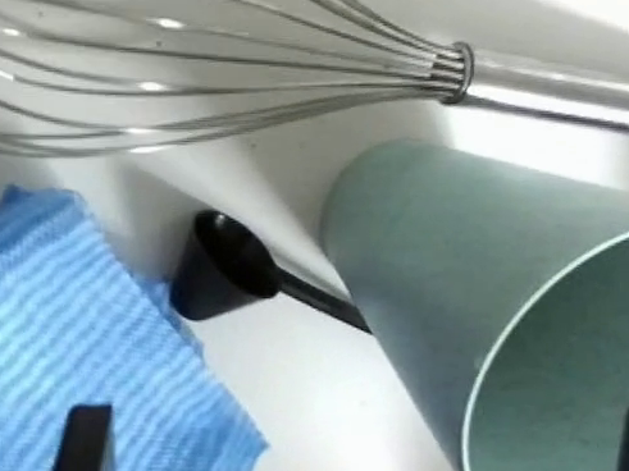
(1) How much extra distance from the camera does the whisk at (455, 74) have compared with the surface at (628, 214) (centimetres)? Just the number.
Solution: 7.7
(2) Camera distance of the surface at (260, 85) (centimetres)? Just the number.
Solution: 29.7
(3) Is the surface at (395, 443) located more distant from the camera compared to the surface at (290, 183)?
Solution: Yes.
